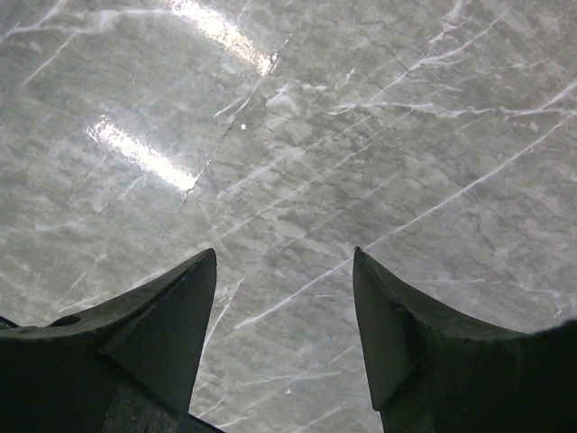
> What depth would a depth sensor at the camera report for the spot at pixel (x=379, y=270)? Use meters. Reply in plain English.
I'd say 0.119 metres.
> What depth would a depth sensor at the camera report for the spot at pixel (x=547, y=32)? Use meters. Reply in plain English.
I'd say 0.263 metres.
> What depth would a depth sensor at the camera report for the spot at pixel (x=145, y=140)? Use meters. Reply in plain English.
I'd say 0.272 metres.
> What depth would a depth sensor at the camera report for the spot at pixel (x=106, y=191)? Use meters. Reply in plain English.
I'd say 0.281 metres.
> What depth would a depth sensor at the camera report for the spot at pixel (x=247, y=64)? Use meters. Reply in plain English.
I'd say 0.261 metres.
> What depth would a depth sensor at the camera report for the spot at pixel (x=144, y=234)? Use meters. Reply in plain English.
I'd say 0.291 metres.
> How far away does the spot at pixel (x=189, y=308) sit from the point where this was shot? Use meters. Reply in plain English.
It's 0.113 metres away.
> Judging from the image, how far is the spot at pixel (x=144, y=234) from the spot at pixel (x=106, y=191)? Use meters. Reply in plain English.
Looks like 0.044 metres.
